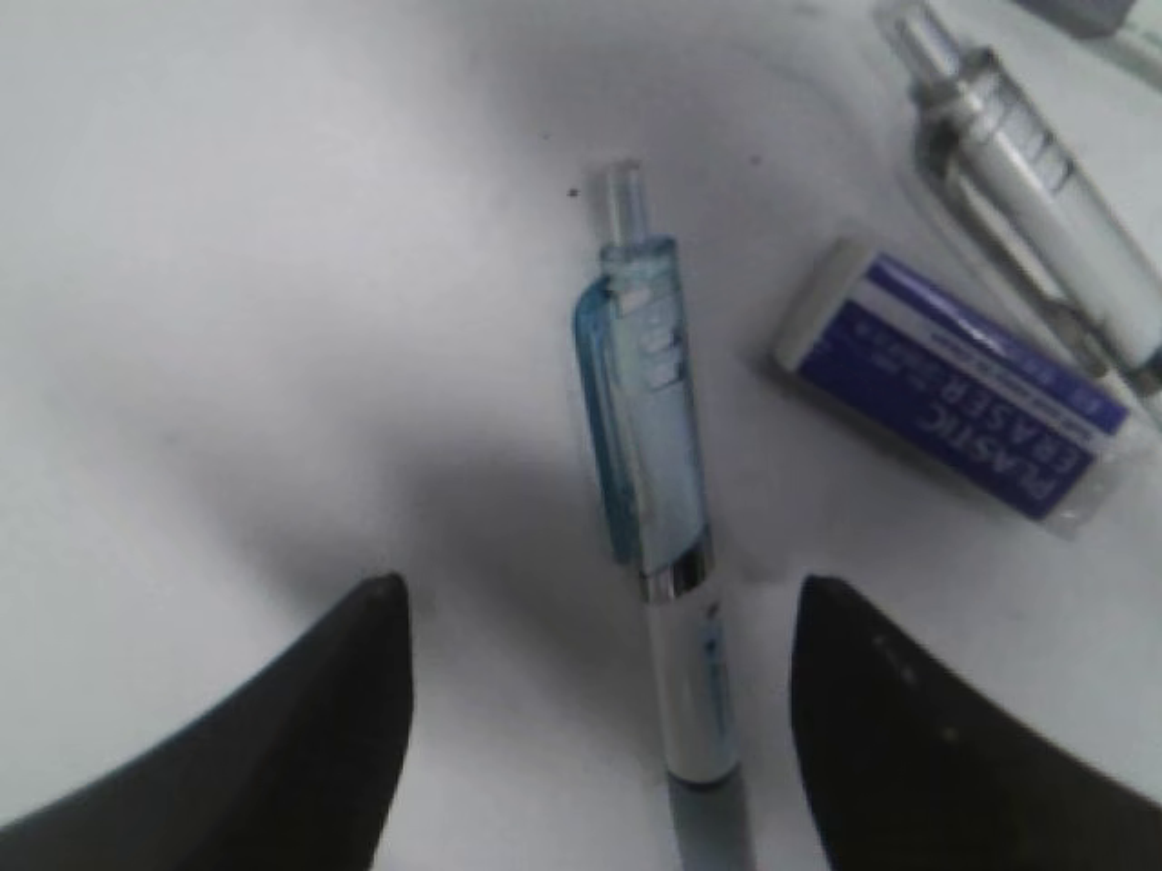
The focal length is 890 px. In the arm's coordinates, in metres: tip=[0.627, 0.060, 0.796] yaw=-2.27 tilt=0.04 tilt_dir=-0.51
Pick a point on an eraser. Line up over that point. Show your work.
Eraser: pixel (952, 381)
Spot straight below the gripper: (598, 558)
Gap right in the image ≈ 0.049 m
Gap up in the image ≈ 0.032 m
Image right, in the arm's axes = (cos(yaw), sin(yaw)) = (cos(-2.27), sin(-2.27)) = (-0.644, -0.765)
Image up, in the arm's axes = (-sin(yaw), cos(yaw)) = (0.765, -0.644)
Move = gap right * image right + gap up * image up = 0.049 * (-0.644, -0.765) + 0.032 * (0.765, -0.644) = (-0.007, -0.058) m
Goal = tip + move = (0.627, 0.060) + (-0.007, -0.058) = (0.620, 0.002) m
Distance to move = sqrt((-0.007)^2 + (-0.058)^2) = 0.058 m
Already lined up (within 0.02 m)? 0.058 >= 0.02, so no
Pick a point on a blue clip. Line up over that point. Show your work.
Blue clip: pixel (601, 403)
Spot straight below the gripper: (598, 558)
Gap right in the image ≈ 0.000 m
Gap up in the image ≈ 0.028 m
Image right, in the arm's axes = (cos(yaw), sin(yaw)) = (cos(-2.27), sin(-2.27)) = (-0.644, -0.765)
Image up, in the arm's axes = (-sin(yaw), cos(yaw)) = (0.765, -0.644)
Move = gap right * image right + gap up * image up = 0.000 * (-0.644, -0.765) + 0.028 * (0.765, -0.644) = (0.021, -0.018) m
Goal = tip + move = (0.627, 0.060) + (0.021, -0.018) = (0.648, 0.042) m
Distance to move = sqrt(0.021^2 + (-0.018)^2) = 0.028 m
Already lined up (within 0.02 m)? 0.028 >= 0.02, so no
